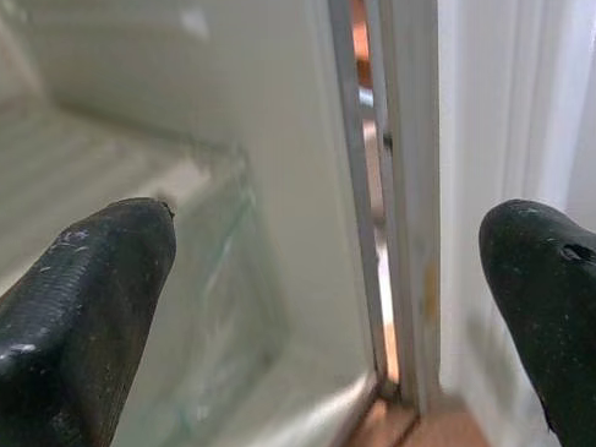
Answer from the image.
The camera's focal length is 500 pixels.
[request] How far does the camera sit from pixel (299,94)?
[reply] Pixel (299,94) sits about 29.8 centimeters away.
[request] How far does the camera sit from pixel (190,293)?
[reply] Pixel (190,293) sits about 35.7 centimeters away.
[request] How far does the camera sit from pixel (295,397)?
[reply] Pixel (295,397) sits about 45.1 centimeters away.
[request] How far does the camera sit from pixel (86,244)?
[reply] Pixel (86,244) sits about 7.4 centimeters away.
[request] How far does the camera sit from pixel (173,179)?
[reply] Pixel (173,179) sits about 31.3 centimeters away.
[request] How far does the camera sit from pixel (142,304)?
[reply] Pixel (142,304) sits about 8.7 centimeters away.
